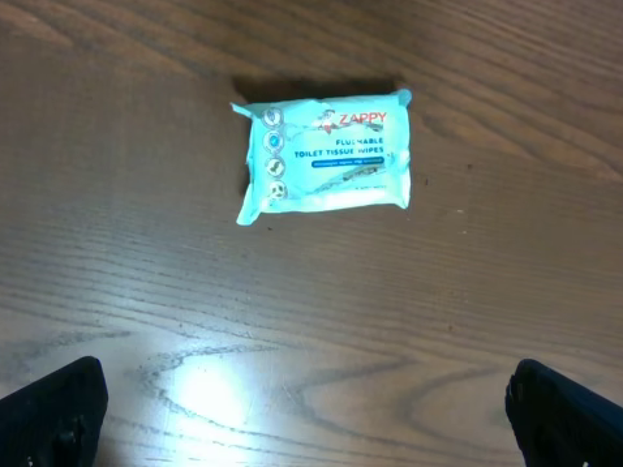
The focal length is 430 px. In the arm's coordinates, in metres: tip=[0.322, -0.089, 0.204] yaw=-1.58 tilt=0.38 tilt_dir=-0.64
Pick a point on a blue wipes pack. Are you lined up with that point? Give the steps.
Blue wipes pack: pixel (329, 158)
Going straight down, the gripper lands at: (232, 236)
Error right in the picture ≈ 0.061 m
Error up in the picture ≈ 0.055 m
Picture right, in the arm's axes = (cos(yaw), sin(yaw)) = (cos(-1.58), sin(-1.58)) = (-0.009, -1.000)
Picture up, in the arm's axes = (-sin(yaw), cos(yaw)) = (1.000, -0.009)
Move = error right * picture right + error up * picture up = 0.061 * (-0.009, -1.000) + 0.055 * (1.000, -0.009) = (0.054, -0.061) m
Goal = tip + move = (0.322, -0.089) + (0.054, -0.061) = (0.376, -0.150) m
Distance to move = sqrt(0.054^2 + (-0.061)^2) = 0.081 m
Lined up (within 0.02 m)? 0.081 >= 0.02, so no
